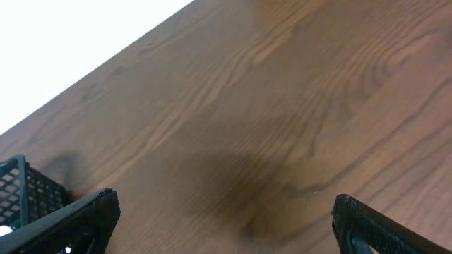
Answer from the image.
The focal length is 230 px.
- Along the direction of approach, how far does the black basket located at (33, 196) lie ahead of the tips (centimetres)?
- around 14.4 centimetres
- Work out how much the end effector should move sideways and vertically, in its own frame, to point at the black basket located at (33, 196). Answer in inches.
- left 9.3 inches; down 4.9 inches
